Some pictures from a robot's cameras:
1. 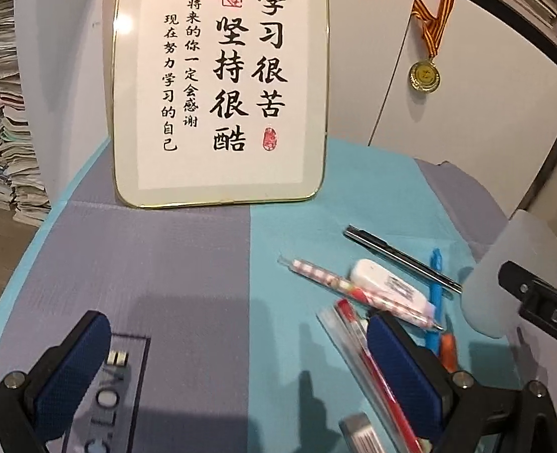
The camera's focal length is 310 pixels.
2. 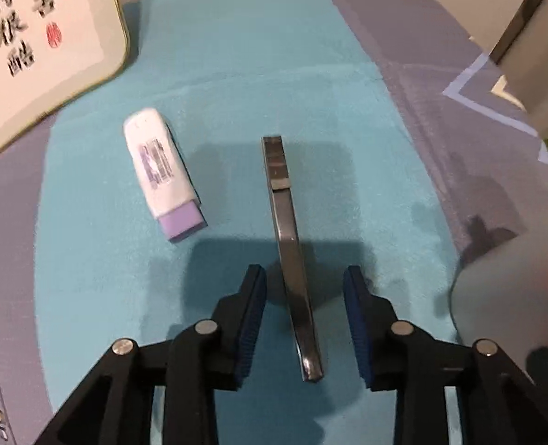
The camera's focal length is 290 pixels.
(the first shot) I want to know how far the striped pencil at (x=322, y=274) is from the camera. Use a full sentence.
The striped pencil at (x=322, y=274) has a depth from the camera of 8.9 inches.
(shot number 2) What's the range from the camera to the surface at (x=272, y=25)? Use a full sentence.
Looking through the camera, the surface at (x=272, y=25) is about 7.7 inches away.
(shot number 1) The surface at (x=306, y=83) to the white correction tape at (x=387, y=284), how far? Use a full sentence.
The distance of the surface at (x=306, y=83) from the white correction tape at (x=387, y=284) is about 7.3 inches.
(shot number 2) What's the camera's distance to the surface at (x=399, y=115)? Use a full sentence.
The surface at (x=399, y=115) sits 6.4 inches from the camera.
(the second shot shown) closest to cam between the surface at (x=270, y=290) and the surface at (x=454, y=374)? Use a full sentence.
Looking at the surface at (x=270, y=290) and the surface at (x=454, y=374), the camera sits closer to the surface at (x=454, y=374).
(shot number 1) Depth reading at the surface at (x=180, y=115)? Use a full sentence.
The estimated depth of the surface at (x=180, y=115) from the camera is 9.0 inches.
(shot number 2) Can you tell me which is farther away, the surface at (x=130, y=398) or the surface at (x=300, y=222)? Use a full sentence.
Of the two, the surface at (x=130, y=398) and the surface at (x=300, y=222), the farther is the surface at (x=300, y=222).
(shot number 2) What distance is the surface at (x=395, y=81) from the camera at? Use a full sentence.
The camera is separated from the surface at (x=395, y=81) by 6.8 inches.
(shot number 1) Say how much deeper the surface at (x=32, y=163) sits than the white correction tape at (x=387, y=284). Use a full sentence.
The range offset of the surface at (x=32, y=163) beyond the white correction tape at (x=387, y=284) is 17.2 inches.
